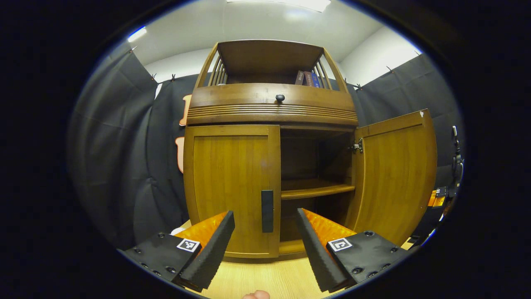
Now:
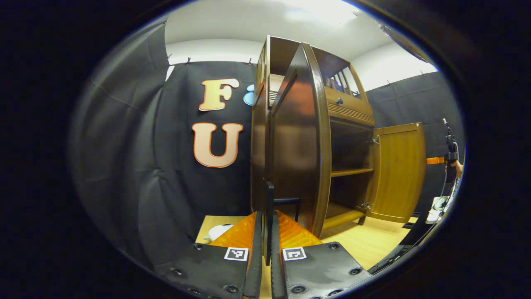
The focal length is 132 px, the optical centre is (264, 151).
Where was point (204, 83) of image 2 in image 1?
[184, 98]
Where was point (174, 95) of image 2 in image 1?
[163, 112]
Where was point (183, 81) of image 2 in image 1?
[169, 98]
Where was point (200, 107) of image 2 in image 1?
[180, 122]
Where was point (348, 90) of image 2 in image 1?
[327, 84]
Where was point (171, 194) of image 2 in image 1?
[161, 200]
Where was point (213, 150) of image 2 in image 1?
hidden
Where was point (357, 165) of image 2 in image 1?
[339, 179]
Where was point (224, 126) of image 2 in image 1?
hidden
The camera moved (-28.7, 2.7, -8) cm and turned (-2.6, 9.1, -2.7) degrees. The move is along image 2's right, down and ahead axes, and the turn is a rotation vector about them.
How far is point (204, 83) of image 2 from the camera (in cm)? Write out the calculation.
Same point in image 1: (184, 98)
Lens distortion: too large to triangulate
Estimated depth ≈ 82.3 cm
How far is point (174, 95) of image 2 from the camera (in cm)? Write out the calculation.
Same point in image 1: (163, 112)
Lens distortion: too large to triangulate
Estimated depth ≈ 76.3 cm
